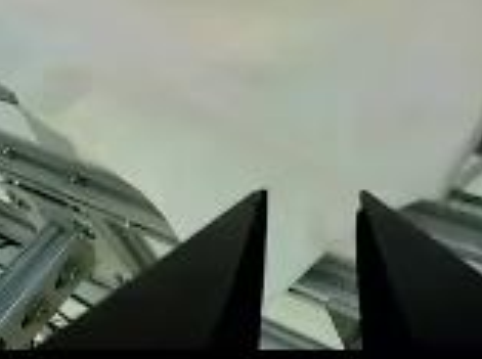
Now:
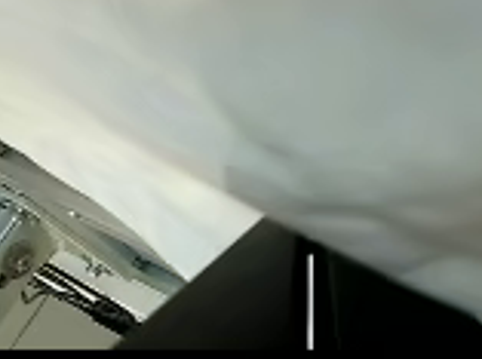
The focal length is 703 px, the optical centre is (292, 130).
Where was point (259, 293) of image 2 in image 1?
on the gripper
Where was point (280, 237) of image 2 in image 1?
on the gripper
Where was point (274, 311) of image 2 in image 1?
on the gripper
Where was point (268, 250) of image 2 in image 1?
on the gripper
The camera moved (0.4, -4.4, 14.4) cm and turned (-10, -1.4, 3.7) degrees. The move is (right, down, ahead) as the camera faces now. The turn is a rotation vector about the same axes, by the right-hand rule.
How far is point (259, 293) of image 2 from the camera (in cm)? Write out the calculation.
Match in image 1: it moves with the camera, so can't triangulate
Depth by eye ≈ 11.2 cm
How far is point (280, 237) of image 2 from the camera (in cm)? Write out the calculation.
Match in image 1: it moves with the camera, so can't triangulate
Depth by eye ≈ 13.6 cm
